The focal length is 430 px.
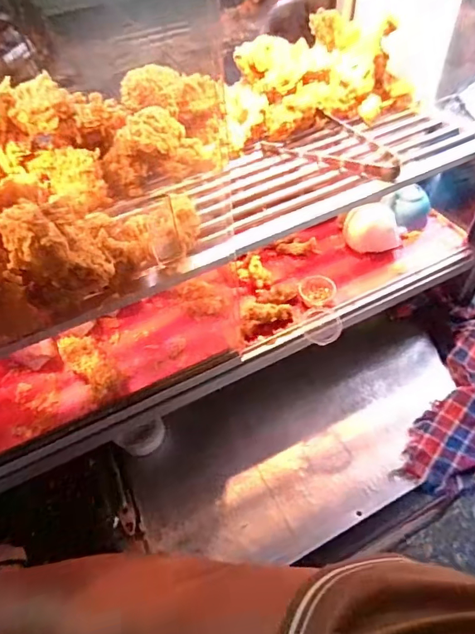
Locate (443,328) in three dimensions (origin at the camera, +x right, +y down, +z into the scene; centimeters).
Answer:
(36.0, 2.1, 75.7)

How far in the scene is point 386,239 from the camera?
688 mm

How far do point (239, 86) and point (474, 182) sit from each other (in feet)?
1.436

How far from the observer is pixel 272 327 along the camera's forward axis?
24.77 inches

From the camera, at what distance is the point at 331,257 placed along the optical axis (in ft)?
2.383

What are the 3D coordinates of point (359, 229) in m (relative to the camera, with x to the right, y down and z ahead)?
(0.194, -0.139, 0.688)

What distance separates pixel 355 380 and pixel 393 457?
0.146 metres

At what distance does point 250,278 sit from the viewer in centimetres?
66.9

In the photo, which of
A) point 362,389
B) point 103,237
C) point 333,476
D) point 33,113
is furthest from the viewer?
point 362,389

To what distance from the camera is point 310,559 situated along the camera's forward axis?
581 millimetres

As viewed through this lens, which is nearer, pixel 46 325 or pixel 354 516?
pixel 46 325

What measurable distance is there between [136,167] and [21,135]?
0.152 m

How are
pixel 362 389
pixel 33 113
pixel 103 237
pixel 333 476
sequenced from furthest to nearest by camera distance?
1. pixel 362 389
2. pixel 333 476
3. pixel 33 113
4. pixel 103 237

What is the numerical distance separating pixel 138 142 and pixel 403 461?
0.576m

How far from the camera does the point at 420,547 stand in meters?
1.331

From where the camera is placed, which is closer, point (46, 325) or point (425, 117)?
point (46, 325)

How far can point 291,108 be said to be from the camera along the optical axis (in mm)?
634

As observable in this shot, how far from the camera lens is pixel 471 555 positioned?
133.6 centimetres

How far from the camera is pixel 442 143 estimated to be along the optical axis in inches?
25.68

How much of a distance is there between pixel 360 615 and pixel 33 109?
61.7 centimetres

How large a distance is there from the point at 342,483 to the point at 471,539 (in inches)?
40.70

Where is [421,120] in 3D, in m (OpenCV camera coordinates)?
(0.293, -0.311, 0.688)

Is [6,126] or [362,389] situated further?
[362,389]
